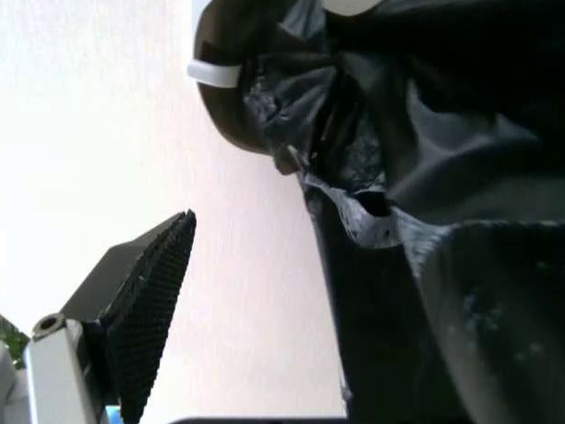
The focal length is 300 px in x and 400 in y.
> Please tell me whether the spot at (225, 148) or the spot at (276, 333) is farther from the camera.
the spot at (276, 333)
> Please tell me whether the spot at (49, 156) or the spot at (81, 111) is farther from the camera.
the spot at (49, 156)
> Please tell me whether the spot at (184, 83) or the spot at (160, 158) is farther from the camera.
the spot at (160, 158)
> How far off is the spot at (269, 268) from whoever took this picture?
around 219 millimeters
